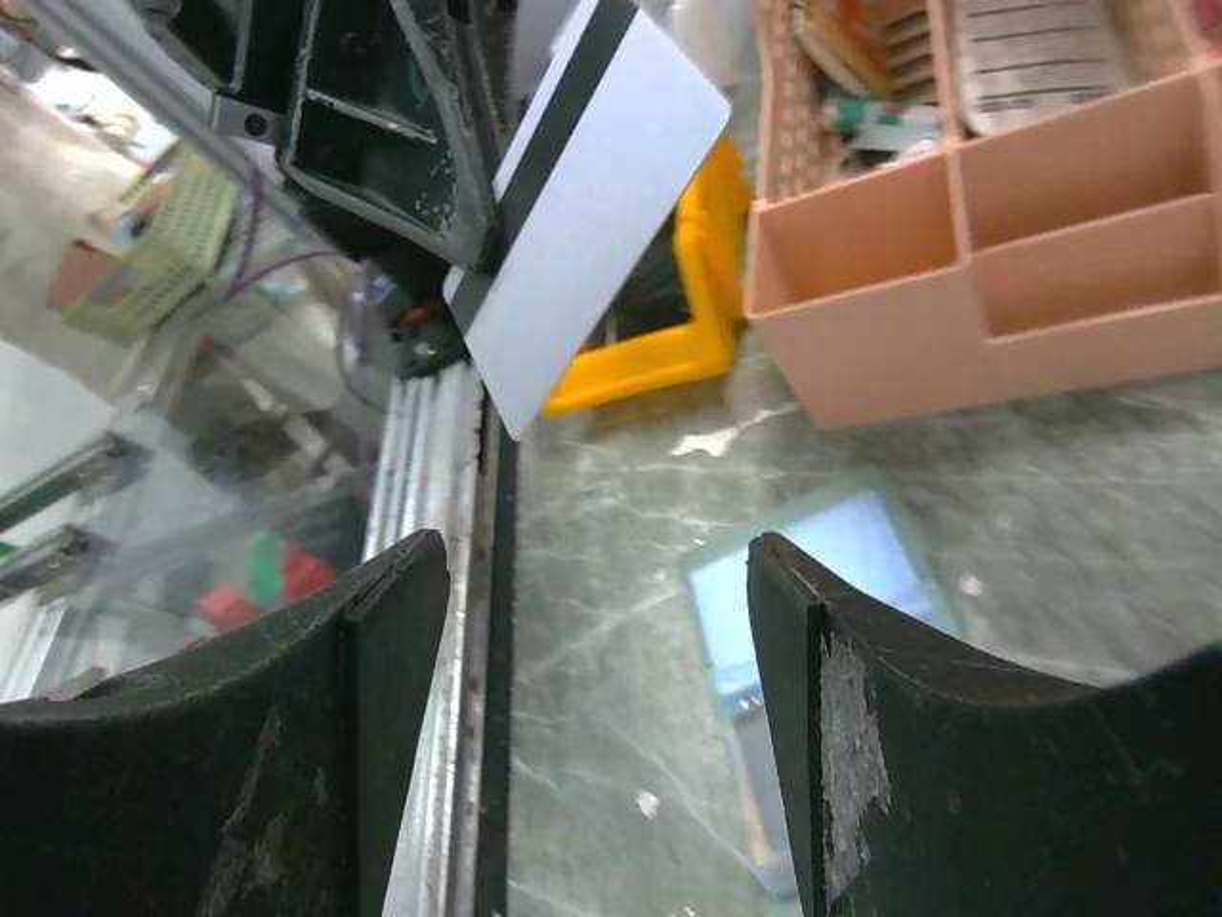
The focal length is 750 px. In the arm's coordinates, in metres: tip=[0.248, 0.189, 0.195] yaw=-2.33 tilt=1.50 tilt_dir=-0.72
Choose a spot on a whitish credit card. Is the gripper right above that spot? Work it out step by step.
Whitish credit card: pixel (625, 119)
Going straight down, the gripper lands at: (863, 745)
Error right in the picture ≈ 0.028 m (as if seen from straight overhead; perspective puts the point's pixel left of the landing spot)
Error up in the picture ≈ 0.062 m
Picture right, in the arm's axes = (cos(yaw), sin(yaw)) = (cos(-2.33), sin(-2.33)) = (-0.688, -0.725)
Picture up, in the arm's axes = (-sin(yaw), cos(yaw)) = (0.725, -0.688)
Move = error right × picture right + error up × picture up = 0.028 × (-0.688, -0.725) + 0.062 × (0.725, -0.688) = (0.026, -0.063) m
New position = tip + move = (0.248, 0.189) + (0.026, -0.063) = (0.274, 0.126) m
Distance to move = √(0.026² + (-0.063)²) = 0.068 m
Lined up (within 0.02 m)? 0.068 ≥ 0.02, so no
